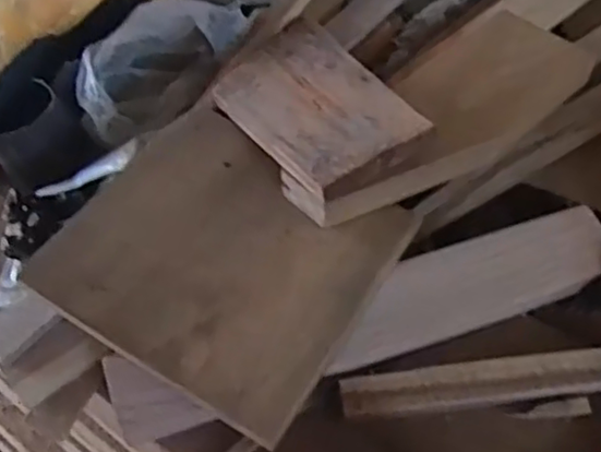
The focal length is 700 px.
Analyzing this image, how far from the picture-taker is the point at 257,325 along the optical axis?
570 millimetres

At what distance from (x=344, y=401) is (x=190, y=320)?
14.4cm

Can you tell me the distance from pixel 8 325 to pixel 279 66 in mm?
360

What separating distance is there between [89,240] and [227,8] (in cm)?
33.6

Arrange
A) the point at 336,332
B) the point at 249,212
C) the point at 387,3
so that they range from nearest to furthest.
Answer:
the point at 336,332 < the point at 249,212 < the point at 387,3

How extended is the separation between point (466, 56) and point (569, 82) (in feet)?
0.345

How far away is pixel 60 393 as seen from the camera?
1.906ft

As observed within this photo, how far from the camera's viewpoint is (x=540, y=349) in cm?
60.4

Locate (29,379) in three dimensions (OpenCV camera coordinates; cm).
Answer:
(-23.0, 13.1, 59.3)

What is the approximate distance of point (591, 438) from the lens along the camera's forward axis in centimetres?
56.0

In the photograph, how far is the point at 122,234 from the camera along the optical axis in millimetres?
625

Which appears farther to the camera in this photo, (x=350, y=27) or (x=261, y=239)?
(x=350, y=27)

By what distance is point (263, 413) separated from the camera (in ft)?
1.715

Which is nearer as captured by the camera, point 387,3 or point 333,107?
point 333,107

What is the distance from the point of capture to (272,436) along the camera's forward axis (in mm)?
510

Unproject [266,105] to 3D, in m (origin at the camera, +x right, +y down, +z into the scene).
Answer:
(-0.033, -0.116, 0.678)

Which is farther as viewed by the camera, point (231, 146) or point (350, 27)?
point (350, 27)

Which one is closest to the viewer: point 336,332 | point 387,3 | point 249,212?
point 336,332

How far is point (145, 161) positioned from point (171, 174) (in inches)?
1.25

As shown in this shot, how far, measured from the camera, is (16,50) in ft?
2.567

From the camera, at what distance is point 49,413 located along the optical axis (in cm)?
58.2

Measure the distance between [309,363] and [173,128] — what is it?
0.903ft

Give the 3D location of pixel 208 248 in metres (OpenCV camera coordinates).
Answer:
(-0.080, 0.020, 0.614)
